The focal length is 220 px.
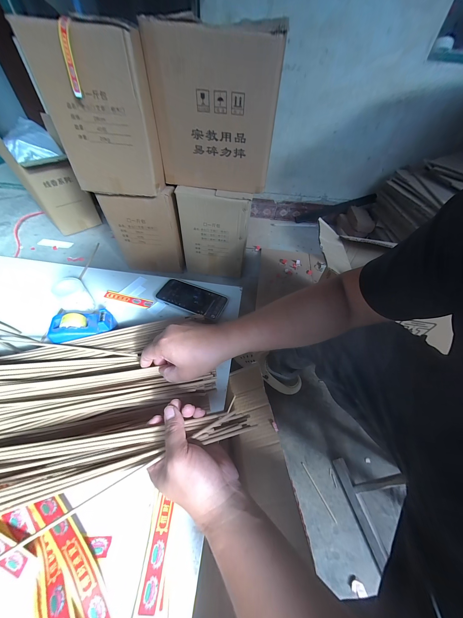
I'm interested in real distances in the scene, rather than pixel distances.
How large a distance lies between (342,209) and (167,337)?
1661mm

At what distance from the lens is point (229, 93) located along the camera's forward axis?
26.19 inches

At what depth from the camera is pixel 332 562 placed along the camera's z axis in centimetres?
54.1

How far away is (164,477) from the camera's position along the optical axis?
0.241 m

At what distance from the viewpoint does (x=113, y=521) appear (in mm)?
268

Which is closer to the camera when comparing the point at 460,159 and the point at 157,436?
the point at 157,436

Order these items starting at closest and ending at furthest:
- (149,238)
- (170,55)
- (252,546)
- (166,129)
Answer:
(252,546) < (170,55) < (166,129) < (149,238)

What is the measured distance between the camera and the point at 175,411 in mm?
283

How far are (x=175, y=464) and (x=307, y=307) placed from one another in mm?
265

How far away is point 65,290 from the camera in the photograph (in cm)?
42.7

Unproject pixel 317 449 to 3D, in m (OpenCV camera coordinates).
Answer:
(0.280, 0.455, 0.699)

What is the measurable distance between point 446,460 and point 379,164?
151.9 cm

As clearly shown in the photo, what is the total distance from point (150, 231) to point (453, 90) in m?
1.627

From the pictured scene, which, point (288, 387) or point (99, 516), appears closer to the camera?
point (99, 516)

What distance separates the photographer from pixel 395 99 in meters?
1.094

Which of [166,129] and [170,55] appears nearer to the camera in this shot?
[170,55]

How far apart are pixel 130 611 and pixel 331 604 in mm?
203

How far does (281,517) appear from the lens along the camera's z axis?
397mm

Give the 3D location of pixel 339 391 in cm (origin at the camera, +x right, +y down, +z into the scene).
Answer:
(22.4, 17.1, 44.6)

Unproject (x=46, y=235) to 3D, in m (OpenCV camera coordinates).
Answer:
(-1.170, -0.463, 1.364)

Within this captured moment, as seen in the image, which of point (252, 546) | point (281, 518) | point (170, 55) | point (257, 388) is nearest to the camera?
point (252, 546)

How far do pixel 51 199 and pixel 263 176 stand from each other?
1211 mm

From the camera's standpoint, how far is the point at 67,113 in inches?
27.71
